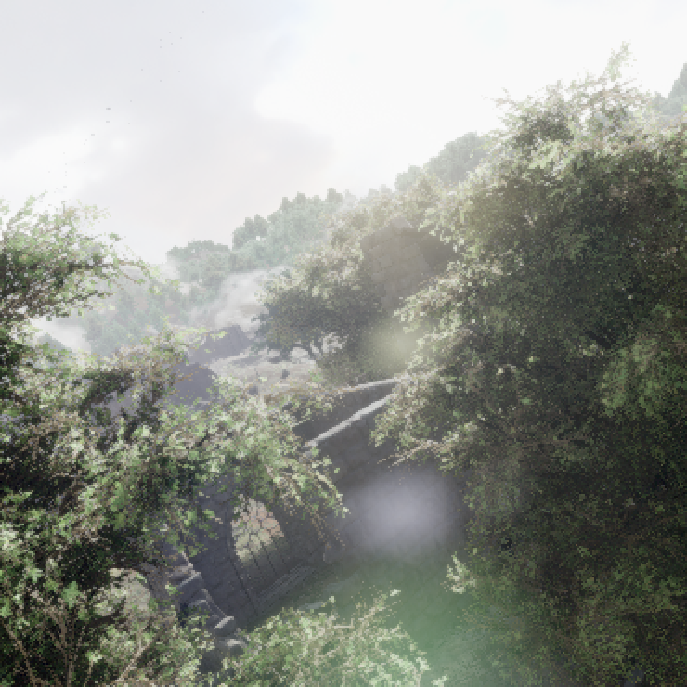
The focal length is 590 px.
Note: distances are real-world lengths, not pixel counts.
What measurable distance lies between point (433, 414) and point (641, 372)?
3746 millimetres

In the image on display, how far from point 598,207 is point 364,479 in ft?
23.7

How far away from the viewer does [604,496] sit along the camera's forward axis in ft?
20.8

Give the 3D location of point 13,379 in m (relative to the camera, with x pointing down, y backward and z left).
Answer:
(0.30, -4.65, 2.41)

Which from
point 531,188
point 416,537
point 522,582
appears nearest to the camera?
point 522,582

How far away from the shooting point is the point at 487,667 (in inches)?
385

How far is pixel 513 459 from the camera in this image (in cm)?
544

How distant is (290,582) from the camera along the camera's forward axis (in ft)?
52.0

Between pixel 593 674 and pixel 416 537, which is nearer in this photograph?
pixel 593 674

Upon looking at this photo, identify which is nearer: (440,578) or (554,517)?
(554,517)

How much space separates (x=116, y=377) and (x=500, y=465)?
4.33m

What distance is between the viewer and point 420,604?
11.4 meters

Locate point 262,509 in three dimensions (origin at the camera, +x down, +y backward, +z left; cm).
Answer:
(693, -2437, 330)

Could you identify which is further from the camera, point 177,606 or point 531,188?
point 177,606

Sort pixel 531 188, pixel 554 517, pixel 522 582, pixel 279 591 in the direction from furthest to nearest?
pixel 279 591
pixel 531 188
pixel 554 517
pixel 522 582

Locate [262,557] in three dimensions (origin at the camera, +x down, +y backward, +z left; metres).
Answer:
(6.77, -18.31, 2.52)

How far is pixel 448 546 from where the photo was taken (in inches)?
477

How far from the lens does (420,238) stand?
62.8 ft

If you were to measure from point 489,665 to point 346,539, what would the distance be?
3.41m

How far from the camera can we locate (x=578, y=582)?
5.07 meters

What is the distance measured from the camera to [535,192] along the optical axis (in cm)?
655

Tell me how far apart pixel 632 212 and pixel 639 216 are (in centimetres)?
33

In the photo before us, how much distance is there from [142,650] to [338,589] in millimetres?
7586
